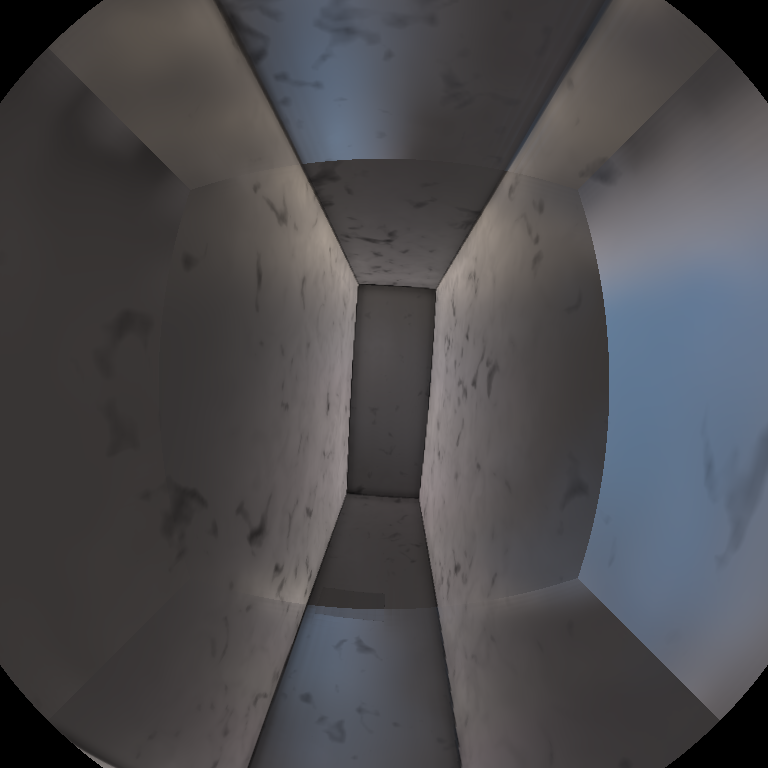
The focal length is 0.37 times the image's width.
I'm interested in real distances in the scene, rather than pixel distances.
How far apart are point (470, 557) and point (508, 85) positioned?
0.309 metres

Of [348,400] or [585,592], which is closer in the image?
[585,592]

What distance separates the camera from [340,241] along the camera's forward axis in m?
0.321

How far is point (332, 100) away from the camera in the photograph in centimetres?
10.1

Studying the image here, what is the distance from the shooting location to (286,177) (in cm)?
14.7

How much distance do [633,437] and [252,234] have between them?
182mm

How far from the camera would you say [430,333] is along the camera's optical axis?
20.86 inches

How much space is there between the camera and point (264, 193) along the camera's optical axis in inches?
4.95

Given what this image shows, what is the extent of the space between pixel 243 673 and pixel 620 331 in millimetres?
257

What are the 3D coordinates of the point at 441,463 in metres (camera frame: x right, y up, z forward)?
(0.076, -0.105, 0.364)

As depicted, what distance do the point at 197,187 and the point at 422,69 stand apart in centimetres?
11.7

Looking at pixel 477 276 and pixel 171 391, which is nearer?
pixel 171 391

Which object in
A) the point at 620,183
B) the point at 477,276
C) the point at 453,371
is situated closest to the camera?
the point at 620,183

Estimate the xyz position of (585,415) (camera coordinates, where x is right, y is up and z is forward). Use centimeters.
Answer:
(7.5, -1.2, 8.8)

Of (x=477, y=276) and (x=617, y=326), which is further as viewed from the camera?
(x=477, y=276)

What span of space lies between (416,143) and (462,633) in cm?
36.1

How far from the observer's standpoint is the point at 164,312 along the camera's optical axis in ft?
0.245

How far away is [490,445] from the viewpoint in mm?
190

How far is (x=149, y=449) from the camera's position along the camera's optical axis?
0.231ft

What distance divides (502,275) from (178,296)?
19.1cm

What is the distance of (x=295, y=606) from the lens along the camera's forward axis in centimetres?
21.2

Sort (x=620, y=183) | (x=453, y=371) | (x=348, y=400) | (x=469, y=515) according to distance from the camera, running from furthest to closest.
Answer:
1. (x=348, y=400)
2. (x=453, y=371)
3. (x=469, y=515)
4. (x=620, y=183)

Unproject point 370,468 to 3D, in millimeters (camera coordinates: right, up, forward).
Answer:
(-27, -168, 555)
